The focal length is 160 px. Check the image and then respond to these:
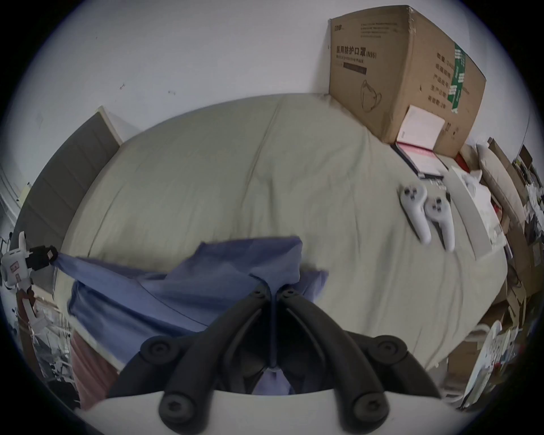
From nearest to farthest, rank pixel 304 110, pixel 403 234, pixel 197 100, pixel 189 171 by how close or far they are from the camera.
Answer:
1. pixel 403 234
2. pixel 189 171
3. pixel 304 110
4. pixel 197 100

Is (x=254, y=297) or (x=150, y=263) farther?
(x=150, y=263)

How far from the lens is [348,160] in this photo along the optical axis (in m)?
0.352

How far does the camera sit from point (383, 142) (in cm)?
41.1

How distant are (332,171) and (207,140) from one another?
40.2 centimetres

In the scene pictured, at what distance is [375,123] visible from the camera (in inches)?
16.57

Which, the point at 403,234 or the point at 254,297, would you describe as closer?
the point at 254,297

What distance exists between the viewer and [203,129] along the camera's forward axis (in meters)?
0.531

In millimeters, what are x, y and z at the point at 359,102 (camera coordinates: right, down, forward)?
(354, -466, 481)

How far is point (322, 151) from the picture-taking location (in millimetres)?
378

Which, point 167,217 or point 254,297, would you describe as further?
point 167,217

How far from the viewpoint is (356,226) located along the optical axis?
255 mm

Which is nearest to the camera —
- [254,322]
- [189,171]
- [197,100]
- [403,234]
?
[254,322]

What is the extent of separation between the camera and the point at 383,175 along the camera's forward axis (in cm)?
32.1

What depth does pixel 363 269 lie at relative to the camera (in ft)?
0.703

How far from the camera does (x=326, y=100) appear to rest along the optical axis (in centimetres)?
64.2

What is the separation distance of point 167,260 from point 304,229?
25.2 centimetres

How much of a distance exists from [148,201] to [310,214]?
1.313 feet

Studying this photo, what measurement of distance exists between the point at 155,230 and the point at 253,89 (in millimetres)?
889

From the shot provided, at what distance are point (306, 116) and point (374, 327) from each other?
63.8cm

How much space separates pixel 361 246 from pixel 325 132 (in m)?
0.374

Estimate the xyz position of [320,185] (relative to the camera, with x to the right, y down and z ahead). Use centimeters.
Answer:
(9.9, -6.6, 31.2)

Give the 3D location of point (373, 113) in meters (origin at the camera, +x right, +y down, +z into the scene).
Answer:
(0.359, -0.370, 0.417)
